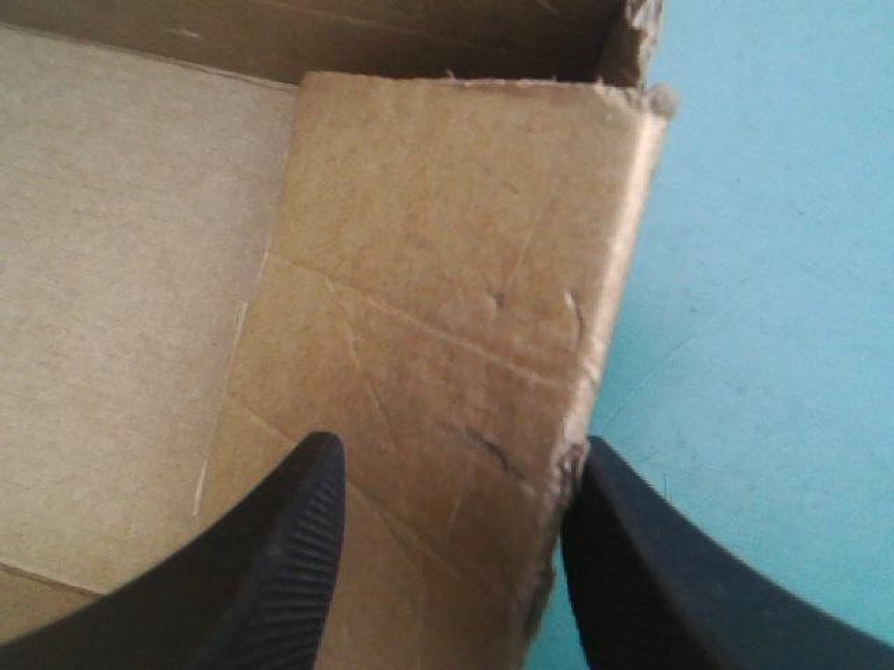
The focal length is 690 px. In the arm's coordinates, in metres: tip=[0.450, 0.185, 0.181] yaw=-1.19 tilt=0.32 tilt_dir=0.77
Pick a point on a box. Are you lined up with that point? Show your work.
Box: at (380, 261)
Spot straight below the gripper: (453, 483)
Gap right in the picture ≈ -0.018 m
Gap up in the picture ≈ 0.039 m
Picture right, in the arm's axes = (cos(yaw), sin(yaw)) = (cos(-1.19), sin(-1.19)) = (0.372, -0.928)
Picture up, in the arm's axes = (-sin(yaw), cos(yaw)) = (0.928, 0.372)
Move = gap right × picture right + gap up × picture up = -0.018 × (0.372, -0.928) + 0.039 × (0.928, 0.372) = (0.029, 0.031) m
Goal = tip + move = (0.450, 0.185) + (0.029, 0.031) = (0.479, 0.216) m
Distance to move = √(0.029² + 0.031²) = 0.042 m
Lined up (within 0.02 m)? 0.042 ≥ 0.02, so no
